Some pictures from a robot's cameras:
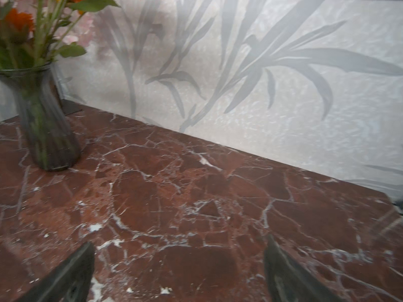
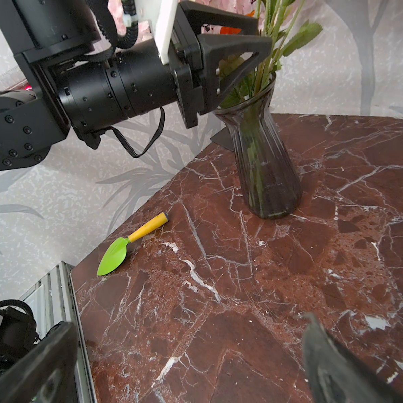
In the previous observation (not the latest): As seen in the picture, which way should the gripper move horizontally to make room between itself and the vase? Right.
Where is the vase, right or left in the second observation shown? Right.
